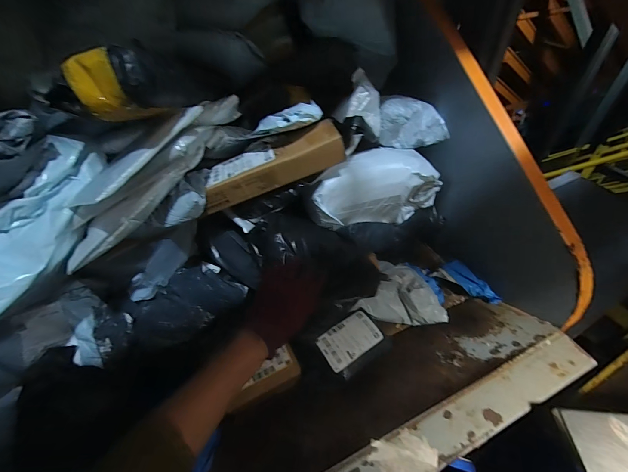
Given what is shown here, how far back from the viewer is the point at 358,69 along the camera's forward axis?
56.2cm

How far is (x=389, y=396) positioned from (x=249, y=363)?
25.3 centimetres

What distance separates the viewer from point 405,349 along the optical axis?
604 mm

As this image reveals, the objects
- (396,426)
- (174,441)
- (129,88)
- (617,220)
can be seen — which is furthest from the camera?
(617,220)

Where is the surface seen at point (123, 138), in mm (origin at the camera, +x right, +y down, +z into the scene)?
(-328, -168, 509)

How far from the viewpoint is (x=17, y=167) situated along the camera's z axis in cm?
35.1

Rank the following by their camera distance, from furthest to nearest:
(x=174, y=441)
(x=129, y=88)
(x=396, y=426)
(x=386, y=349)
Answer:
(x=386, y=349), (x=396, y=426), (x=174, y=441), (x=129, y=88)

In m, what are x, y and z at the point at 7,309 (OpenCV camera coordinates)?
(-0.379, 0.091, 0.366)

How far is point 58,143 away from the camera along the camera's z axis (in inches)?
15.70

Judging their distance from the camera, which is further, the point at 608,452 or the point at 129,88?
the point at 608,452

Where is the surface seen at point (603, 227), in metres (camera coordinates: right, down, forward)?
(1.178, -0.034, 1.203)

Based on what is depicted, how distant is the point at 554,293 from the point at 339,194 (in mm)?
456

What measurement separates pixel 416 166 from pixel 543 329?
40.2 cm

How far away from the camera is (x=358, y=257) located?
0.547 m

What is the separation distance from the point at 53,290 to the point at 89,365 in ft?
0.457

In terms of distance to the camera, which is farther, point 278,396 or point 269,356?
point 278,396

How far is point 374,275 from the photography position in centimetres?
54.3

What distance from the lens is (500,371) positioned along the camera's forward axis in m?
0.518

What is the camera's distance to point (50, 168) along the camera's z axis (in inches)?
15.26

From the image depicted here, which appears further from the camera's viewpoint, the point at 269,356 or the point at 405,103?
the point at 405,103

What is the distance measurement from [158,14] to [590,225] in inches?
63.28

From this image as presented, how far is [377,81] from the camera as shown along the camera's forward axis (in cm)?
70.2

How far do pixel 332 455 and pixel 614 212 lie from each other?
4.697ft
